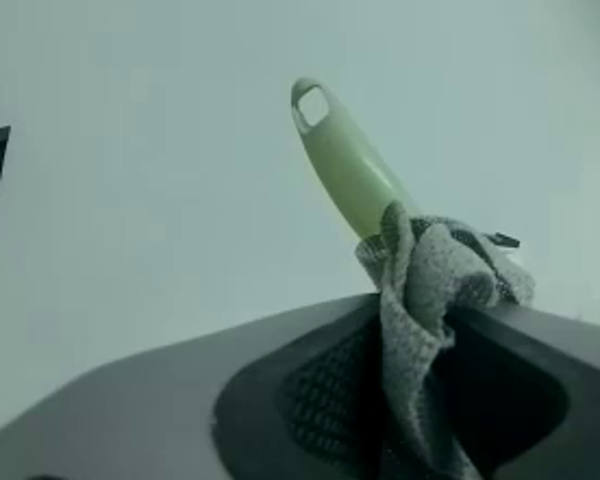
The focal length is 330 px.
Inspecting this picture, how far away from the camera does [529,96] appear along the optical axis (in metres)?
0.764

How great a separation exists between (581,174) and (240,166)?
1349mm

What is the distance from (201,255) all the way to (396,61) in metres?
0.527

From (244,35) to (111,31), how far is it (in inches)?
8.13

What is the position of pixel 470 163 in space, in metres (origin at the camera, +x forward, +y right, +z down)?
(0.756, 0.436, -0.182)

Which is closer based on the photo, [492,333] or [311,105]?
[492,333]

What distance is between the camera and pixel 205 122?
0.519 m

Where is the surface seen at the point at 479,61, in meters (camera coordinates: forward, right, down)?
(0.654, 0.441, -0.439)

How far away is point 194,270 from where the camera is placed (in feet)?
1.973

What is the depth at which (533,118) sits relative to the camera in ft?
2.627

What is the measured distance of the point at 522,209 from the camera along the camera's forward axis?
2.990ft

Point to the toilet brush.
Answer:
(342, 166)

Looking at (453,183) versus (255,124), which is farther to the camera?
(453,183)

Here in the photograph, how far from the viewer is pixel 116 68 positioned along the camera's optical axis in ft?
1.463

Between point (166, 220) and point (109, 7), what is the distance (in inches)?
13.24

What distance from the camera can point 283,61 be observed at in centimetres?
51.8

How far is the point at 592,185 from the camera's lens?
111.0 cm

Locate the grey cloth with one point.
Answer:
(425,287)

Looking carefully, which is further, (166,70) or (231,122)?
(231,122)
